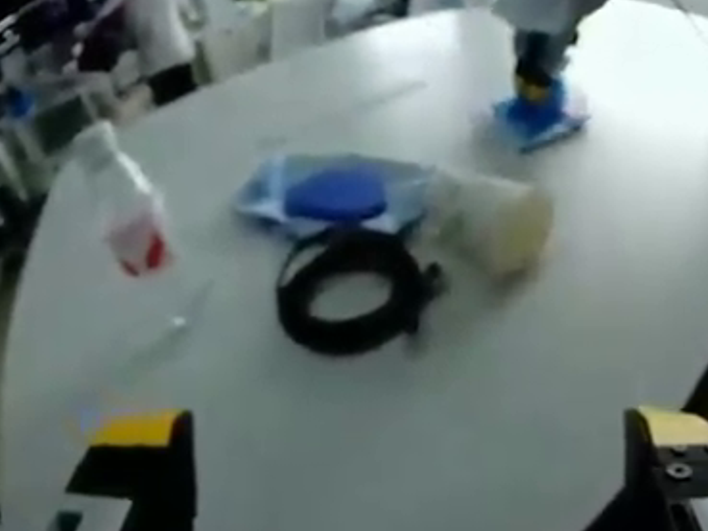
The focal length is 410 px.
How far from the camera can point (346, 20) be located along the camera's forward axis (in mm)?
2595

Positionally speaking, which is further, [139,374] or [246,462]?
[139,374]

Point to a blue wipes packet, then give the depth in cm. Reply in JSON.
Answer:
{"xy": [334, 198], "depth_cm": 38.5}

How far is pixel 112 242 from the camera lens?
0.257 metres

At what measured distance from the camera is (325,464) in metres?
0.215

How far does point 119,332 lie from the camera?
33.6 centimetres

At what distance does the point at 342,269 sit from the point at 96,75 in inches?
83.79

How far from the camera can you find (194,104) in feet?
2.842

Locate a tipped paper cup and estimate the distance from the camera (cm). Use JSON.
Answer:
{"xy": [499, 227], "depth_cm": 26.0}

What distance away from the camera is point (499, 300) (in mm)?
275

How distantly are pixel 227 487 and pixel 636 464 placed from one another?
0.217m

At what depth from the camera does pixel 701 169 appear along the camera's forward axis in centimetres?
32.3

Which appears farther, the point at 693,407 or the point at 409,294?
the point at 409,294

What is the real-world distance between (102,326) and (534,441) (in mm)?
379

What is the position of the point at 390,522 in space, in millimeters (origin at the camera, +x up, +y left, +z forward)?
(-134, -15, 182)

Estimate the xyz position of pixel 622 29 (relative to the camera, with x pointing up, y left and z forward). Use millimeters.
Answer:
(654, -723, 807)

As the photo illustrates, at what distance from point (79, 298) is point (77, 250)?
0.399 feet

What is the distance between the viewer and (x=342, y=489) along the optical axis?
0.663 feet

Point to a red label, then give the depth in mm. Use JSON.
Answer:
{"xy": [133, 229], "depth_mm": 259}

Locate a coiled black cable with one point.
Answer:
[352,300]

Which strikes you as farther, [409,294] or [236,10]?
[236,10]
